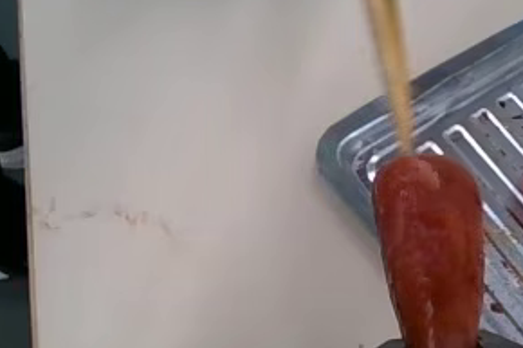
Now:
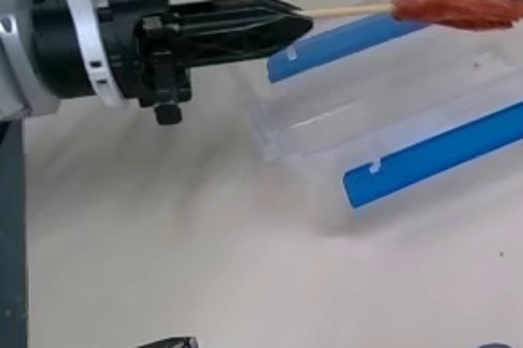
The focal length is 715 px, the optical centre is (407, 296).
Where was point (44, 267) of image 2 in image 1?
out of view
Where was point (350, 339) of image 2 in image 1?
out of view
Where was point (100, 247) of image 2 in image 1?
out of view
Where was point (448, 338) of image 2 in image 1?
out of view
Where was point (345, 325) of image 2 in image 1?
out of view
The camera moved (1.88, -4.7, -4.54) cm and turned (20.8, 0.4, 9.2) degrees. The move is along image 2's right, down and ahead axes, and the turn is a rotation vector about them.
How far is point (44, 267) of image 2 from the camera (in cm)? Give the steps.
Same point in image 1: out of view, so can't triangulate
Depth by eye ≈ 42.6 cm
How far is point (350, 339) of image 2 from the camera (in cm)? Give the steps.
Same point in image 1: out of view, so can't triangulate
Depth by eye ≈ 37.0 cm
